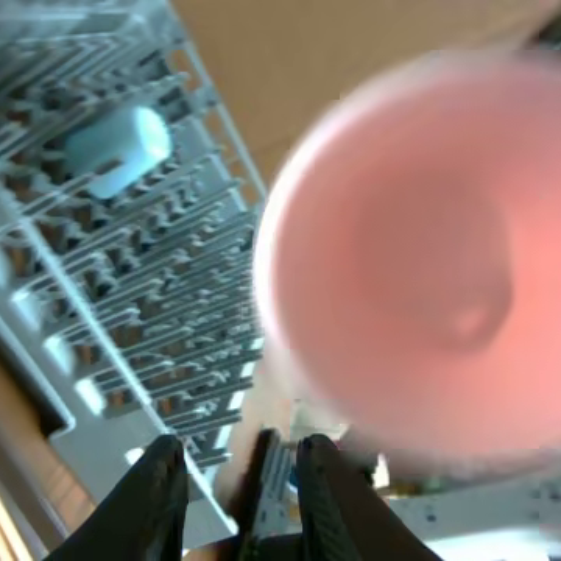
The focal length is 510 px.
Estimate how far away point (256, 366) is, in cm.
78.1
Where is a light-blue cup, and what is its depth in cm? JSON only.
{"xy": [117, 148], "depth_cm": 48.4}
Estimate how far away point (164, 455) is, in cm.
8.3
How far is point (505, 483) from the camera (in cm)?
43.1
